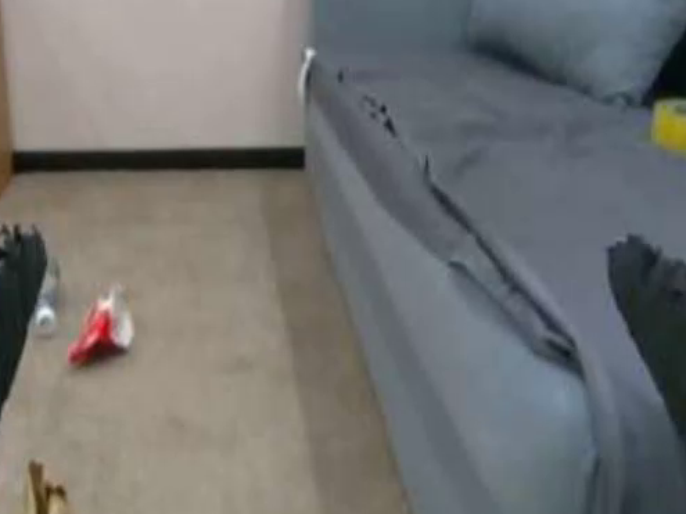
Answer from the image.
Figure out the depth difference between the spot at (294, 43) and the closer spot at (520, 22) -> 0.46 meters
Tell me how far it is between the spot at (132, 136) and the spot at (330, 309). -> 0.88 meters
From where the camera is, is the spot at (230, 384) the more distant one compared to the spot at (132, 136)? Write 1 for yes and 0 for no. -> 0
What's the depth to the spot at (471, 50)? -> 1.64 meters
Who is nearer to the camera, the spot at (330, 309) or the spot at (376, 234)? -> The spot at (376, 234)
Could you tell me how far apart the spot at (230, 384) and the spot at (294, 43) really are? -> 1.02 meters
